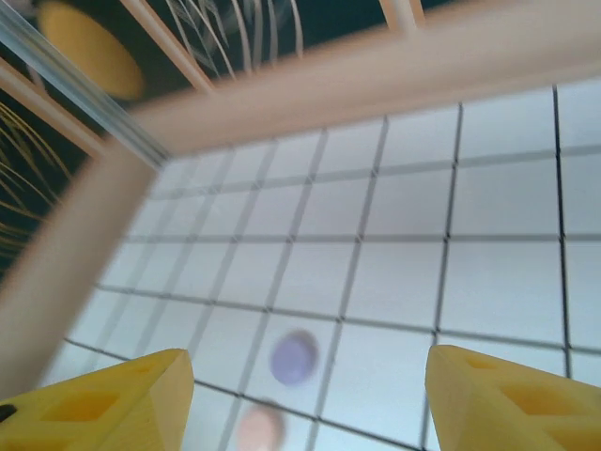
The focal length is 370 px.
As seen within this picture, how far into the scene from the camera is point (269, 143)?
25.40 inches

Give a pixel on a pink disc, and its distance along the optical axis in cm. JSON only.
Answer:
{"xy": [260, 427], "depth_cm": 37.1}

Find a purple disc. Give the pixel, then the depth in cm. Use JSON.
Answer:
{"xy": [294, 358], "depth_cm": 37.9}

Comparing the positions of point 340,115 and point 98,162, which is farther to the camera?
point 98,162

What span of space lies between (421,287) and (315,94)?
349mm

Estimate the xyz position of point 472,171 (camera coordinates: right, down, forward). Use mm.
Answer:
(194, -65, 415)

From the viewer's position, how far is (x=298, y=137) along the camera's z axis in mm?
613

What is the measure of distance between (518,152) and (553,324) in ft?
0.63

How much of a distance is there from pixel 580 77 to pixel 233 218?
47.9 centimetres

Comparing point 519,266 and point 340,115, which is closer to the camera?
point 519,266

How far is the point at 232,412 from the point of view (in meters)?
0.40

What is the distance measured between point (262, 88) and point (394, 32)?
0.753ft

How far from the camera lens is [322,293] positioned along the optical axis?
42.8 cm

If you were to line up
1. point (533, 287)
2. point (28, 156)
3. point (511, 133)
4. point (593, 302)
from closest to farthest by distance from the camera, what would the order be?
point (593, 302), point (533, 287), point (511, 133), point (28, 156)

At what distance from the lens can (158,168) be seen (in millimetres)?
853

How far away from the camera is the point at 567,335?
29.2cm

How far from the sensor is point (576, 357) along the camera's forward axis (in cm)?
28.3

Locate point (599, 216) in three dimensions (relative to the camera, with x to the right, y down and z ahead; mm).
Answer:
(266, -11, 327)

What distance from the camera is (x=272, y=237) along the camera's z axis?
1.700ft
